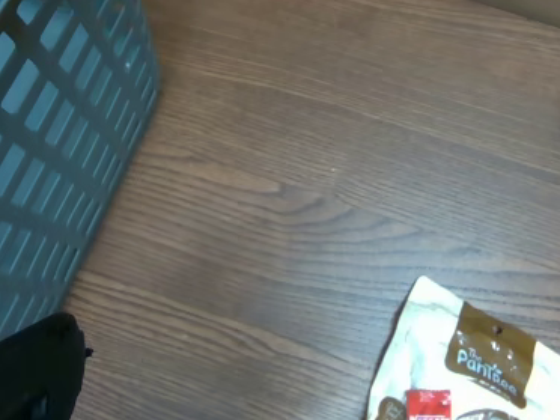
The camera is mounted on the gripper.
Which way is the basket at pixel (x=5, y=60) from the hand, and how far along each of the hand's axes, in centimetres? A rough figure will do. Answer in a sentence.
In the tool frame, the basket is offset from the fingertips by 14 cm to the left, 2 cm up and 14 cm forward.

